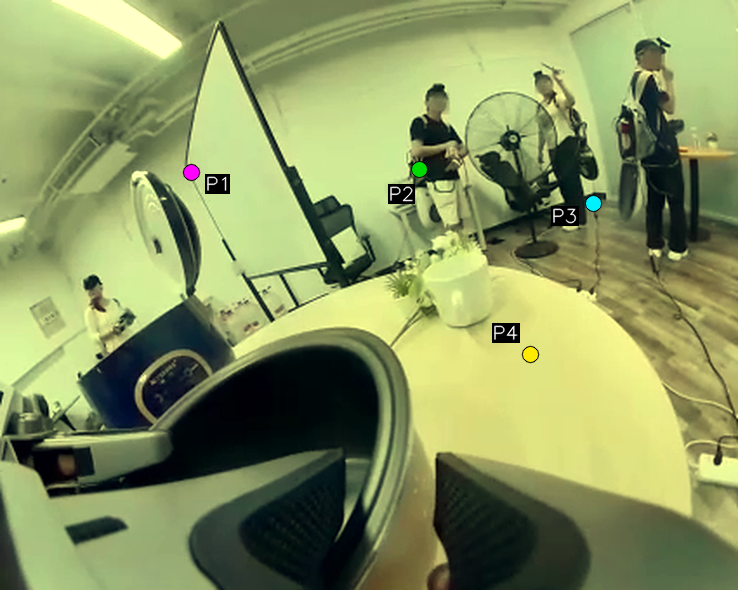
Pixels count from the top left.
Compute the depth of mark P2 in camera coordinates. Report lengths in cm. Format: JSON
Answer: {"estimate_cm": 216}
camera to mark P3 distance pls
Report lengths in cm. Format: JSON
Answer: {"estimate_cm": 281}
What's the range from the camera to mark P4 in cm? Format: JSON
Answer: {"estimate_cm": 27}
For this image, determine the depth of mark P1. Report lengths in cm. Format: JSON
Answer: {"estimate_cm": 145}
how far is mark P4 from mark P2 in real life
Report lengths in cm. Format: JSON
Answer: {"estimate_cm": 224}
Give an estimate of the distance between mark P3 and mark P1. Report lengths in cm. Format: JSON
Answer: {"estimate_cm": 438}
